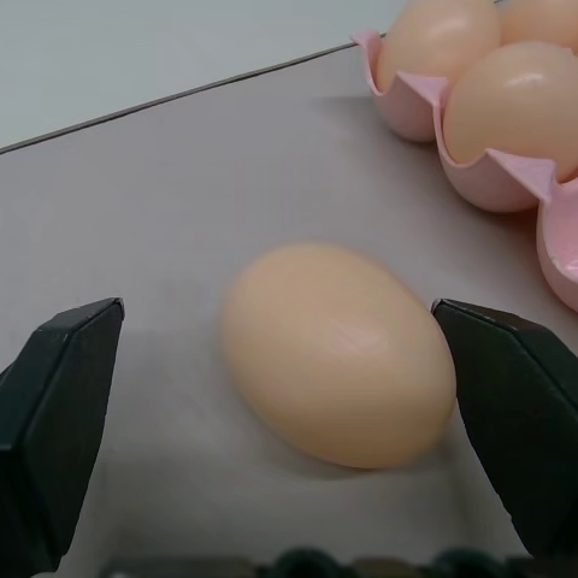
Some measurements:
What would you say the width of the egg at 338,358 is?
1. 0.05m
2. 0.02m
3. 0.22m
4. 0.10m
1

